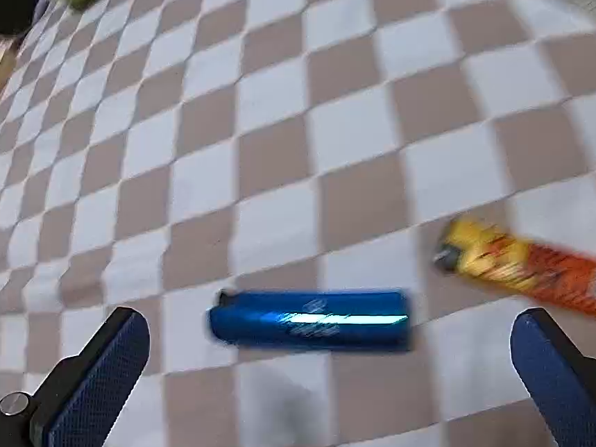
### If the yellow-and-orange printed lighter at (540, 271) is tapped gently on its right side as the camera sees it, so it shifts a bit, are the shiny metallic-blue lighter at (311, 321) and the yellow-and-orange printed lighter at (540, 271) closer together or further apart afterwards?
closer together

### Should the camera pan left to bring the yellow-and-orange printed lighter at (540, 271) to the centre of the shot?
no

